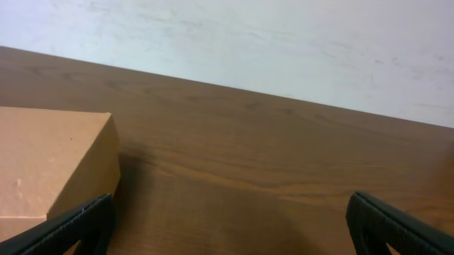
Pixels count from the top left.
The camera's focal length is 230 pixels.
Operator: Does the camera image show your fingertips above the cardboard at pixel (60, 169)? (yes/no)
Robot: No.
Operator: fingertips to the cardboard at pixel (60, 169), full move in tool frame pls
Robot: 12.5 centimeters to the left / 3.1 centimeters down / 7.1 centimeters forward.
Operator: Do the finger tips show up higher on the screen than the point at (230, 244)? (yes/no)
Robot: Yes.
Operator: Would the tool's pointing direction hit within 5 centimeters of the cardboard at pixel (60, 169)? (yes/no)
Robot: No.
